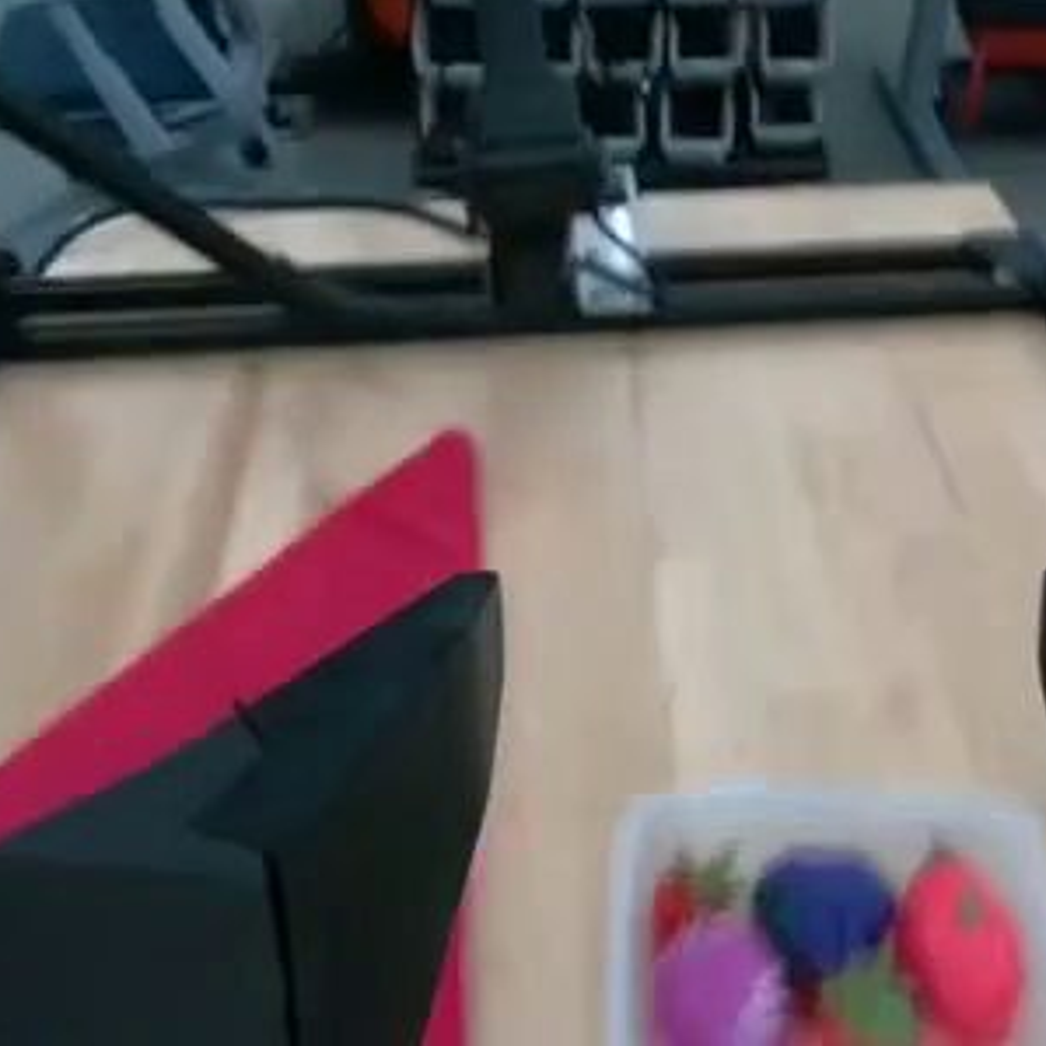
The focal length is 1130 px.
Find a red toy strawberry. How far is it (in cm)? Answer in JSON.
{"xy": [960, 953], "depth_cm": 42.0}
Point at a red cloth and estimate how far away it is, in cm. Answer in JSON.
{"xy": [393, 540], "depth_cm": 62.7}
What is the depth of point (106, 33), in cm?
210.1
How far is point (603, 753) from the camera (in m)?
0.535
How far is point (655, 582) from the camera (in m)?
0.616
